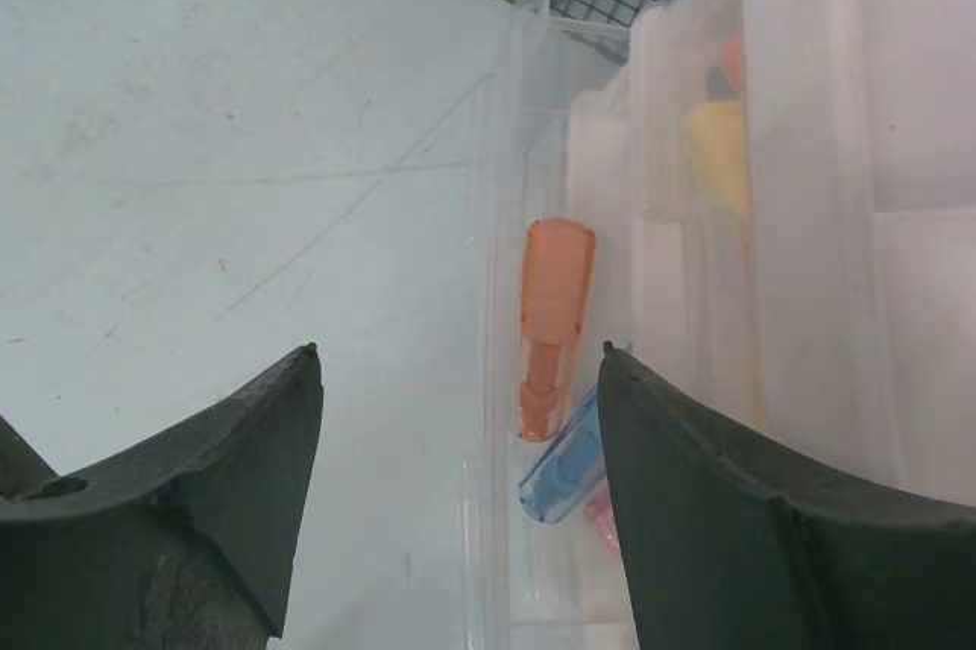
Sanity check: how long is the orange highlighter seen at column 557, row 246 really in millimeters? Tell me briefly. -> I'd say 86 millimeters.
Judging by the image, how wide do you think the orange highlighter seen at column 557, row 246 is in millimeters? Tell me briefly. -> About 23 millimeters, judging by the image.
